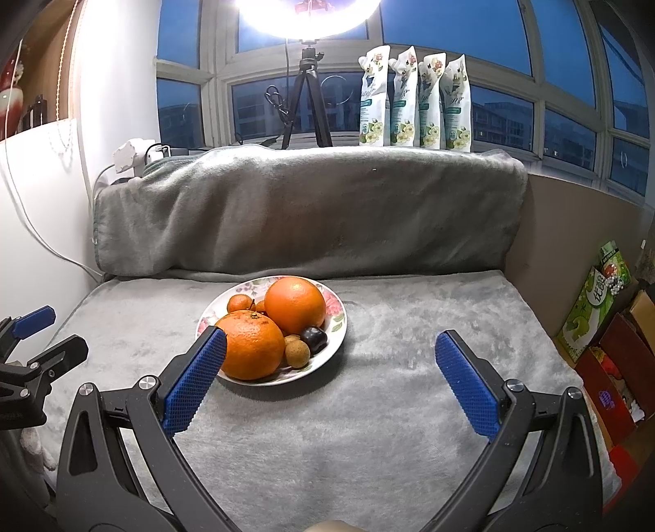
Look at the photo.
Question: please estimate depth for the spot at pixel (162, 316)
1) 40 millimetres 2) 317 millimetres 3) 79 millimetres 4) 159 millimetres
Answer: 2) 317 millimetres

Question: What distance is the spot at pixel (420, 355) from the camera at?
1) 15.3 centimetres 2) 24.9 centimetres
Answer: 2) 24.9 centimetres

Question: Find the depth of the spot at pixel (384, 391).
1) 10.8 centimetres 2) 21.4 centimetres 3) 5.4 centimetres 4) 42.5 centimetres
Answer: 2) 21.4 centimetres

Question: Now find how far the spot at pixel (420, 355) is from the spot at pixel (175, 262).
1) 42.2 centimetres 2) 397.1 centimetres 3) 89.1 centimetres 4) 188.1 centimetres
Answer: 1) 42.2 centimetres

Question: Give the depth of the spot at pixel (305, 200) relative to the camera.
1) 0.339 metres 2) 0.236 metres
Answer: 1) 0.339 metres

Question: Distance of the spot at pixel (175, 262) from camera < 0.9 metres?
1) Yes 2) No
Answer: 1) Yes

